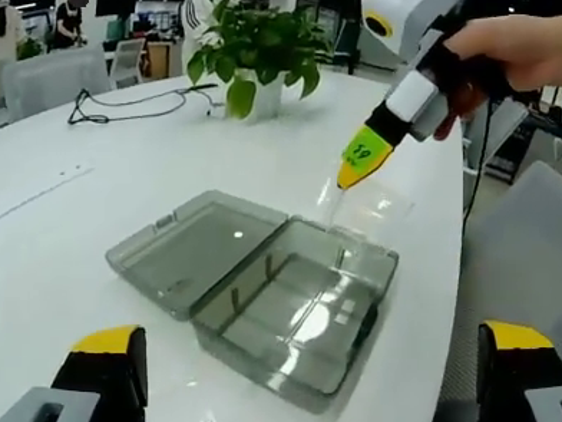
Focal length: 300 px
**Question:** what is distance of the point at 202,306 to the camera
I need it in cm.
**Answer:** around 22 centimeters

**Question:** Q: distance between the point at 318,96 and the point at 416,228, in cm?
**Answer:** around 80 centimeters

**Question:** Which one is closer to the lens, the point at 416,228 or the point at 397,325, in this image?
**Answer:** the point at 397,325

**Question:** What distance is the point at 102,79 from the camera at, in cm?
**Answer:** around 95 centimeters

